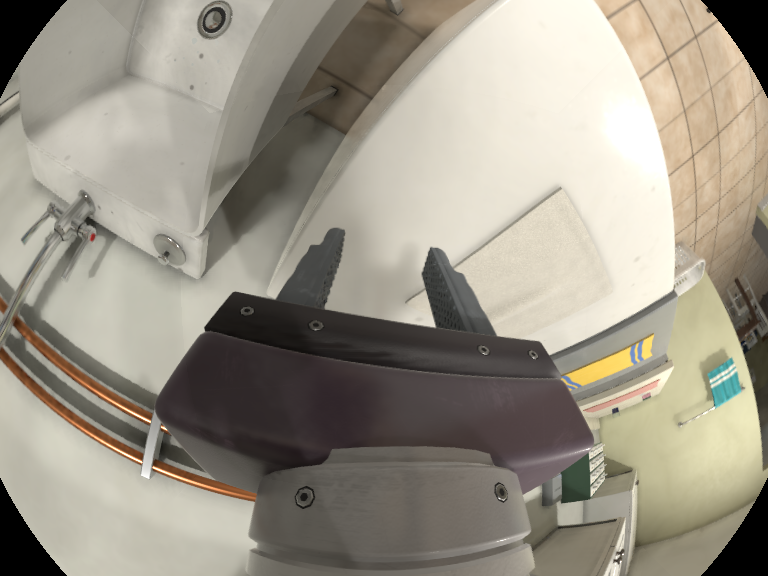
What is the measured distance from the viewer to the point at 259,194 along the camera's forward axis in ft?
1.752

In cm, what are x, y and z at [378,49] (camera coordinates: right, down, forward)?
(-2.0, -85.6, 64.7)

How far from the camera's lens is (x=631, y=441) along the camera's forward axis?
1.139 metres

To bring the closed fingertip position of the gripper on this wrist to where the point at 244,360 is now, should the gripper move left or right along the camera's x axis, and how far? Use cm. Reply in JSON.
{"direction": "left", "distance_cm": 3.2}

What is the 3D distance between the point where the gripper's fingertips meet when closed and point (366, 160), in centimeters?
9.5

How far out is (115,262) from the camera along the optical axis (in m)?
0.266

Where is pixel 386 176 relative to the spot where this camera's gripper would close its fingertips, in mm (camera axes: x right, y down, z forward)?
(2, -78, 41)

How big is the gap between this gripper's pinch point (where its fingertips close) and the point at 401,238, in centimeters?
10.7

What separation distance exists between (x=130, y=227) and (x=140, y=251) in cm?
5.7

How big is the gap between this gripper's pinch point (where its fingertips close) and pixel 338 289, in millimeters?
199

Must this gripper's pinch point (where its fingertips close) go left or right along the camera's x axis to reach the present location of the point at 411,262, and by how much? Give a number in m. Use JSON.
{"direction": "right", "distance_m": 0.033}

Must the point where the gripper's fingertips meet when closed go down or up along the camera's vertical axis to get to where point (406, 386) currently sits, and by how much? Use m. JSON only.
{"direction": "down", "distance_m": 0.048}

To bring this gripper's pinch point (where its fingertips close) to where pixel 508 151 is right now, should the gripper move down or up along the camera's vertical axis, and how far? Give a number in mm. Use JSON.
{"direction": "up", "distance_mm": 96}

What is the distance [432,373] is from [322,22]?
1.234ft

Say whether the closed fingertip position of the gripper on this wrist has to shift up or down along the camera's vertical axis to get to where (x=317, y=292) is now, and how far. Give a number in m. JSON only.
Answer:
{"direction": "down", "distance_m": 0.027}

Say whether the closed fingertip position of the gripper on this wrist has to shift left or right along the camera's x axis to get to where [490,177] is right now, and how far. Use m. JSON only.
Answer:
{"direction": "right", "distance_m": 0.099}

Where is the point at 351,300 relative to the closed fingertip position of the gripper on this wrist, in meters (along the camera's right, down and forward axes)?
(-0.050, 0.044, 0.205)

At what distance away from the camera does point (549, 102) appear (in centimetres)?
14.4

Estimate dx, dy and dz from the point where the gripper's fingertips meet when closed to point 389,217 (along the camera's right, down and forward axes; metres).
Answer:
(0.005, -0.048, 0.079)

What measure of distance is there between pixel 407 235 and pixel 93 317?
1.608 feet
